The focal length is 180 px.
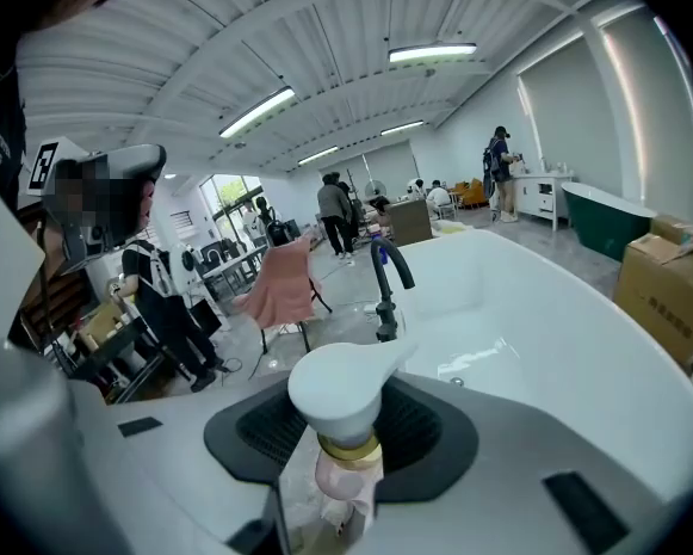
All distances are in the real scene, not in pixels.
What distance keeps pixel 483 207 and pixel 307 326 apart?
4980 millimetres

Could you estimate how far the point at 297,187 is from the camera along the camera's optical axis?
5086 millimetres

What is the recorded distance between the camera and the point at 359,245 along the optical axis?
394.9cm

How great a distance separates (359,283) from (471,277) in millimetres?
1398

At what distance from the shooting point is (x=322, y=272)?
122.09 inches

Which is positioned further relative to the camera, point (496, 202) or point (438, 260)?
point (496, 202)

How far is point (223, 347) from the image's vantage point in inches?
71.68

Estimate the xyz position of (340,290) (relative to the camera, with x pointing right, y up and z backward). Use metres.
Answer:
(-0.076, -0.167, -2.247)

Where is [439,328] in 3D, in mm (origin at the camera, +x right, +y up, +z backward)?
(594, -326, -1042)

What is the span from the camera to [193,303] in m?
1.72

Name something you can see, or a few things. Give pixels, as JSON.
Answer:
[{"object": "bathtub", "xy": [527, 330]}, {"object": "bottle", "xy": [336, 390]}]

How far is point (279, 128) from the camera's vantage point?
2759 mm

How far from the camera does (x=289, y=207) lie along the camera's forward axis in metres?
5.26

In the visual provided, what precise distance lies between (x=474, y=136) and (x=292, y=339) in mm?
5681

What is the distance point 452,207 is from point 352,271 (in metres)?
2.64

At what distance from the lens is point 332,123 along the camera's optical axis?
328.3 cm

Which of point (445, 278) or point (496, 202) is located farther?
point (496, 202)

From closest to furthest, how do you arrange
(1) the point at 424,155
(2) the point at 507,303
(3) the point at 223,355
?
(2) the point at 507,303 → (3) the point at 223,355 → (1) the point at 424,155
